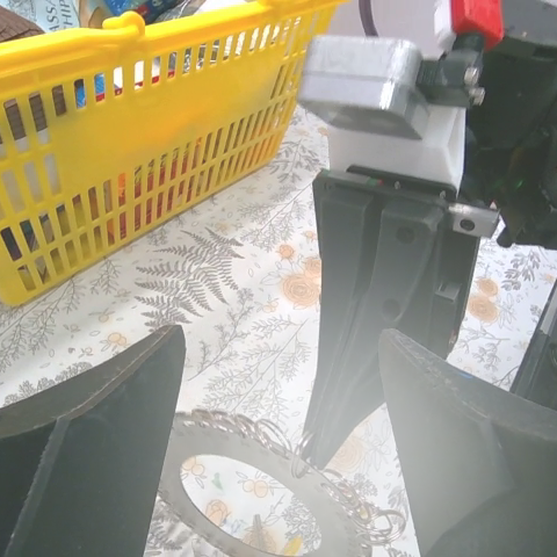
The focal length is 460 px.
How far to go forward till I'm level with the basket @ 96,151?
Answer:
21.6 centimetres
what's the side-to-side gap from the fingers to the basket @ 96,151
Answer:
14.3 centimetres left
